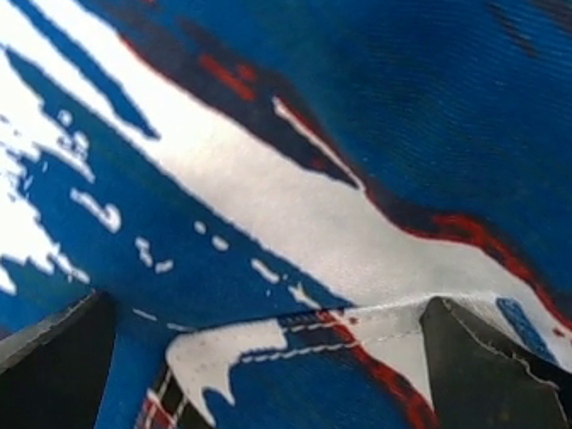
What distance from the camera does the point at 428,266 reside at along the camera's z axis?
0.422 ft

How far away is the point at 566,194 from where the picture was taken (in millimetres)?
117

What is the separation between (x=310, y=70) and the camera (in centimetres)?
11.8

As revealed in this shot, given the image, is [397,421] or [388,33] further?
[397,421]

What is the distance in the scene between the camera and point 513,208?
0.393 feet

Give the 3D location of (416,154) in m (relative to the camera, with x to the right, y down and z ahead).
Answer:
(0.023, -0.011, 0.119)

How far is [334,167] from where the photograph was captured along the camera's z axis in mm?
124

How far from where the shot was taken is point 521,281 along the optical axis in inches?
4.92

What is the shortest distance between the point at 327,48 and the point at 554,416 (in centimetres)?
6.9

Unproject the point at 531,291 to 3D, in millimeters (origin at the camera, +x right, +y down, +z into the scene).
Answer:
(47, 14, 125)

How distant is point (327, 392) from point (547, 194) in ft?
0.206

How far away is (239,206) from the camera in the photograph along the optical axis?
0.428 feet

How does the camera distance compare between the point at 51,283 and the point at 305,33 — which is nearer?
the point at 305,33

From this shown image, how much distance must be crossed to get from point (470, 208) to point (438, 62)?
2.7cm

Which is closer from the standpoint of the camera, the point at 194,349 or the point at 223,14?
the point at 223,14

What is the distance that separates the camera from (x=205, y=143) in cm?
12.7

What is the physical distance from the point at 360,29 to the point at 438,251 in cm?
4.4

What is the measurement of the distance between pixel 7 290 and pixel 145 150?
5.2cm

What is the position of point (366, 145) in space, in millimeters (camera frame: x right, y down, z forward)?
(14, -13, 121)

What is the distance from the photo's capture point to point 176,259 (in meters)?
0.138

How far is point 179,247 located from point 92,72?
0.038m
